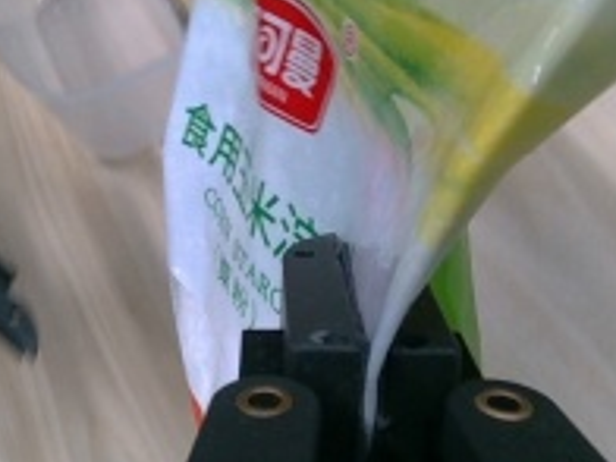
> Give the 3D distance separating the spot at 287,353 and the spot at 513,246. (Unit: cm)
19.3
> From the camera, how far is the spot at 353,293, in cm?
9.1
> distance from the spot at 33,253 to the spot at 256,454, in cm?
24.0
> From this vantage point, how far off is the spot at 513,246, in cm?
25.4
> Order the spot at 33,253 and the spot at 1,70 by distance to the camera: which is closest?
spot at 33,253
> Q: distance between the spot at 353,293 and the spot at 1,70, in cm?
30.0
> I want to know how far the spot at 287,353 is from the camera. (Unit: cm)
7.8
